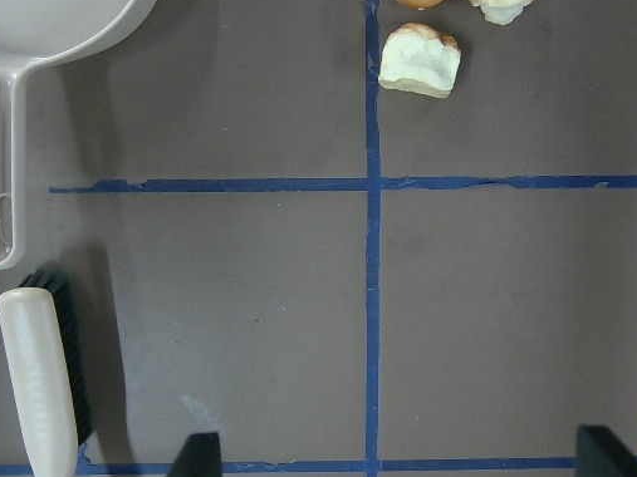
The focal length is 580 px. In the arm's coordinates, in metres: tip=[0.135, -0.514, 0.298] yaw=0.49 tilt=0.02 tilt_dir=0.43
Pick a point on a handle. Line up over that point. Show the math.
Handle: at (0, 99)
Going straight down, the gripper lands at: (359, 262)
Gap right in the picture ≈ -0.232 m
Gap up in the picture ≈ 0.122 m
Picture right, in the arm's axes = (cos(yaw), sin(yaw)) = (cos(0.49), sin(0.49)) = (0.882, 0.471)
Picture up, in the arm's axes = (-sin(yaw), cos(yaw)) = (-0.471, 0.882)
Move = gap right × picture right + gap up × picture up = -0.232 × (0.882, 0.471) + 0.122 × (-0.471, 0.882) = (-0.262, -0.002) m
Target = tip + move = (0.135, -0.514) + (-0.262, -0.002) = (-0.127, -0.516) m
Length of the move = √((-0.262)² + (-0.002)²) = 0.262 m
Lined up before the move (within 0.02 m)? 0.262 ≥ 0.02, so no
